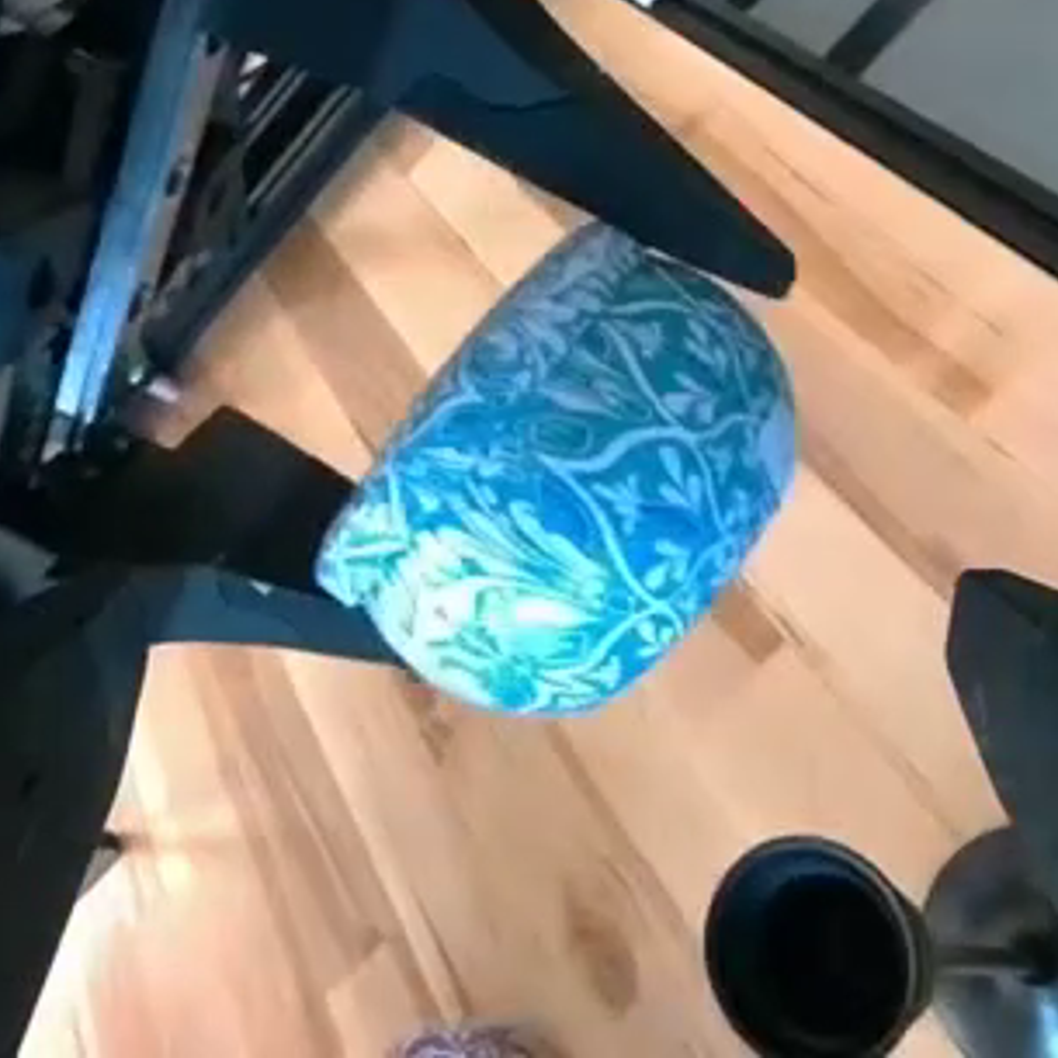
How wide should I open the fingers to get around the teal patterned jar? Reply in plain English.

Around 3.8 cm across.

How long is the teal patterned jar physically? Reply in plain English.

5.7 cm or so.

Quick one: depth of the teal patterned jar? Reply in plain English.

That's 11.5 cm.

